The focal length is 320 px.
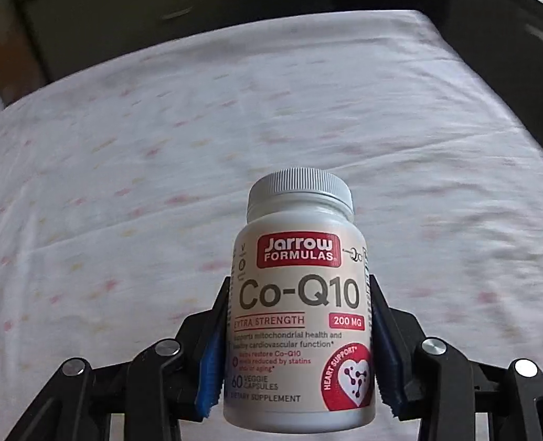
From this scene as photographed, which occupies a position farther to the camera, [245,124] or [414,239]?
[245,124]

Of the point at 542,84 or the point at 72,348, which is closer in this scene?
the point at 72,348

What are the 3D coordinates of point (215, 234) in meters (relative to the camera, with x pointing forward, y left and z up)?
(0.206, 0.036, -0.009)

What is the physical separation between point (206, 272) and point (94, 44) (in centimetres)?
140.3

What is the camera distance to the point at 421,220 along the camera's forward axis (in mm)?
203

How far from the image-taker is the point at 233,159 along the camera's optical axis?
24.0cm

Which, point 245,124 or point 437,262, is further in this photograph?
point 245,124

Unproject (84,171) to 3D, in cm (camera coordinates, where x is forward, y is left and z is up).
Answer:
(24.4, 16.2, 4.1)

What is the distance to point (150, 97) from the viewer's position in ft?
0.961

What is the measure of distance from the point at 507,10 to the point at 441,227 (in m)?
0.752

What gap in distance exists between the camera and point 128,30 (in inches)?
44.06

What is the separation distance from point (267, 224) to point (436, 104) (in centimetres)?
26.3

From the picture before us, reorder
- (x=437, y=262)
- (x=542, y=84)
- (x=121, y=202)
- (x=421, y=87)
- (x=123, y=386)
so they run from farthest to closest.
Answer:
(x=542, y=84), (x=421, y=87), (x=121, y=202), (x=437, y=262), (x=123, y=386)

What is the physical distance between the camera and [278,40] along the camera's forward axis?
327mm

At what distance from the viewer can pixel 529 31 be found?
477 mm

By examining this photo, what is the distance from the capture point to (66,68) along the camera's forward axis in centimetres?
111.0

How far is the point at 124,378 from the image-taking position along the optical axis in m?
0.079

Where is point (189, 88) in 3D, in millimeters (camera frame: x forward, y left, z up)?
(297, 83, 131)

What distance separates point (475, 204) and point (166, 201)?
22.8cm

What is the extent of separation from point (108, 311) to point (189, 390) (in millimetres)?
136

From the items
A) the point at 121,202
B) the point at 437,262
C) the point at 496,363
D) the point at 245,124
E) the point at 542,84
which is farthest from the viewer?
the point at 542,84

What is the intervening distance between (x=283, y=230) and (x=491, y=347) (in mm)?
157

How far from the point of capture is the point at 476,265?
0.598 feet
